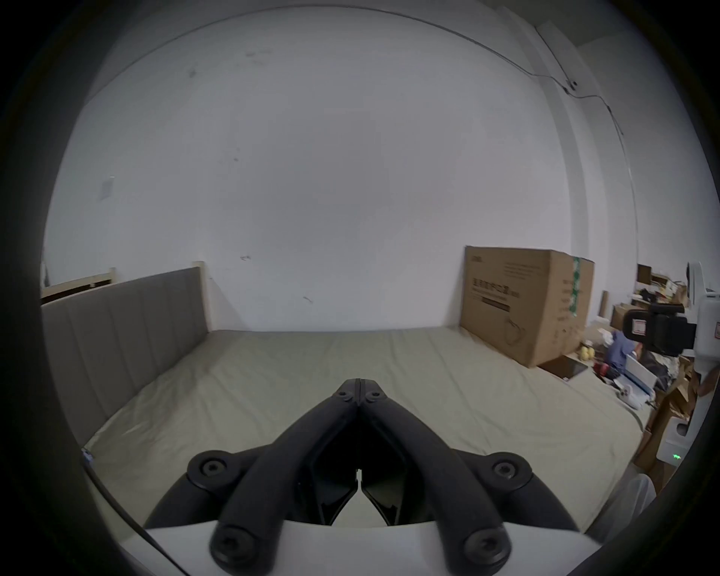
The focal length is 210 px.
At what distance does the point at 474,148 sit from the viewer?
3.536 ft

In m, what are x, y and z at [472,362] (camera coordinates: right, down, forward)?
(0.468, 0.308, 0.775)

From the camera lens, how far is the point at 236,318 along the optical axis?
1048 mm

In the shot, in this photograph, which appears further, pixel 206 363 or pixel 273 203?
pixel 273 203

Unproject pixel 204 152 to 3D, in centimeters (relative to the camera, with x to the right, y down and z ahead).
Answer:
(-89.5, -78.7, 83.6)

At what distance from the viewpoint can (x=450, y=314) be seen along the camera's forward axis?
1.25m

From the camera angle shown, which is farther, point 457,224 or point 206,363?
point 457,224

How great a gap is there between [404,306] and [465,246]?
53.8cm

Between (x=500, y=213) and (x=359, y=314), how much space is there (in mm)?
1160

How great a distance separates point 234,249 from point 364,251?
27.28 inches

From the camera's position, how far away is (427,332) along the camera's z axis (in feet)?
3.67

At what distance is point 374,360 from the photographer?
0.81 meters

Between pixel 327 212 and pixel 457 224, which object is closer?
pixel 327 212

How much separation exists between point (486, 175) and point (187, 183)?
1863mm

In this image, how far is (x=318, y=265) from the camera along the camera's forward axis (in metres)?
1.07

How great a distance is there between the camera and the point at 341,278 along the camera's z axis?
110.4 cm

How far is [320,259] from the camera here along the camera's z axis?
1.07m

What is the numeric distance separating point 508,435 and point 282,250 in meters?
1.17

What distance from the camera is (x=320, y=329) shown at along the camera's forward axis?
1140mm

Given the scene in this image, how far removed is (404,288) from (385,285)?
114mm

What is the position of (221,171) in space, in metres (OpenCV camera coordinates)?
(-0.759, -0.644, 0.886)

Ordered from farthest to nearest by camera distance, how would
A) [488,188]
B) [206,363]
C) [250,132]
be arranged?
[488,188]
[250,132]
[206,363]

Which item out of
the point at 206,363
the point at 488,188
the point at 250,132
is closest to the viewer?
the point at 206,363
